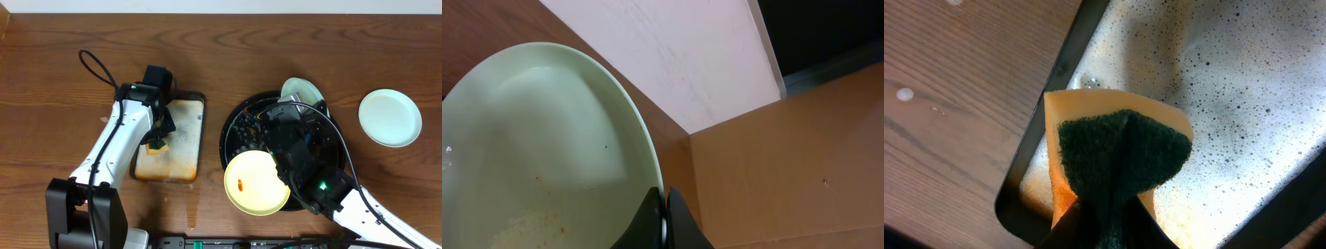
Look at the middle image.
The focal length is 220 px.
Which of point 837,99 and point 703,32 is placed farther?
point 837,99

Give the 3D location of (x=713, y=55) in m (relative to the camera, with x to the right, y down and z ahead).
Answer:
(0.144, -0.185, 0.610)

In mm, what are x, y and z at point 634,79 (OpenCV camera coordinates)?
(-77, -129, 651)

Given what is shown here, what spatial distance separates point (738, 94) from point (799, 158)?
26.7 cm

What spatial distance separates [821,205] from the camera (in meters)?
0.584

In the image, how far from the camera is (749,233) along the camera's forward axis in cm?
65.0

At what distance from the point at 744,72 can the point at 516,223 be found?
2.197 ft

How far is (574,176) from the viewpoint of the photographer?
0.119 m

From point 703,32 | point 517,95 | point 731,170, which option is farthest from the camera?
point 731,170

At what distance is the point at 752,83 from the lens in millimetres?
708

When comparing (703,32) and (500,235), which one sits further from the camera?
(703,32)

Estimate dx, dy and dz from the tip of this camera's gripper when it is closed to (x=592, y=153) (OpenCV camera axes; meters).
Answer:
(-0.035, -0.019, 0.022)

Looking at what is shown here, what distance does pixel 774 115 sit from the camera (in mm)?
759

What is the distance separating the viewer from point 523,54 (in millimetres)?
115

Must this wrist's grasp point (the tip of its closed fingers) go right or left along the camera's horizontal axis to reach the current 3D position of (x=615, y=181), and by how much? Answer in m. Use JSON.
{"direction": "left", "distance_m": 0.023}

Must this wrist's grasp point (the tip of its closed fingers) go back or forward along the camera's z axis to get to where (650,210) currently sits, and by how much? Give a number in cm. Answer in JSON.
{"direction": "back", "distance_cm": 2.3}

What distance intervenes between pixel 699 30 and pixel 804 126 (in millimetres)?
446

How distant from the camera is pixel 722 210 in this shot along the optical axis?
2.363ft

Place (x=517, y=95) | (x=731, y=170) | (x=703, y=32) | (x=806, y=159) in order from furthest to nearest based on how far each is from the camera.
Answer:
1. (x=731, y=170)
2. (x=806, y=159)
3. (x=703, y=32)
4. (x=517, y=95)

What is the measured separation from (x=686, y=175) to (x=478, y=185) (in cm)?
67.3

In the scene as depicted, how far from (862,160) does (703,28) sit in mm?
530

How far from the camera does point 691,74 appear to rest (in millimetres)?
658

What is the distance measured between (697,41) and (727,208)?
0.517 meters

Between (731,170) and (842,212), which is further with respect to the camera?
(731,170)

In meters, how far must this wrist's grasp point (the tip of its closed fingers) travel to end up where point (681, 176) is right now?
0.651

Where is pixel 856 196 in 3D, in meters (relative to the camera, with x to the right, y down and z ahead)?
(0.486, 0.181, 0.551)

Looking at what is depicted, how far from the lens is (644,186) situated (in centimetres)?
10.7
